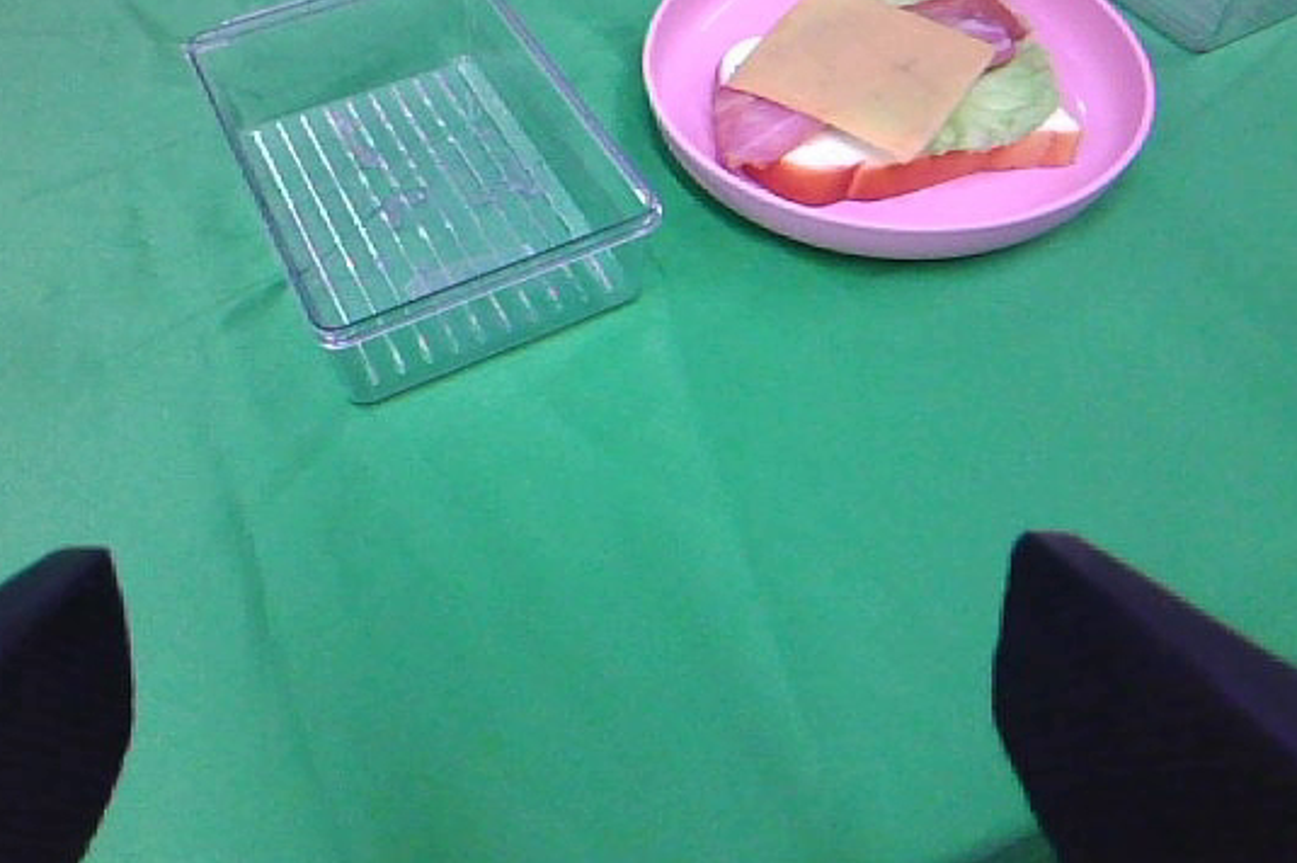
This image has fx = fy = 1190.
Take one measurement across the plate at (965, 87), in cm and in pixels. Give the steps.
Physical span: about 20.7 cm
Edges: (646, 87), (1152, 87)
Span in the image = 1152 - 646 = 506 px
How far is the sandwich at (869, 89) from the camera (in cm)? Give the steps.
Physical span: about 14.5 cm
Edges: (713, 105), (1053, 71)
Span in the image = sqrt((1053 - 713)^2 + (105 - 71)^2) = 342 px
Distance = focal length * physical span / span in the image = 1190 * 14.5 / 342 = 50.5 cm
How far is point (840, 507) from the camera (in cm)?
40.6
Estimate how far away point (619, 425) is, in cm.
43.1
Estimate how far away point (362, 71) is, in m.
0.553
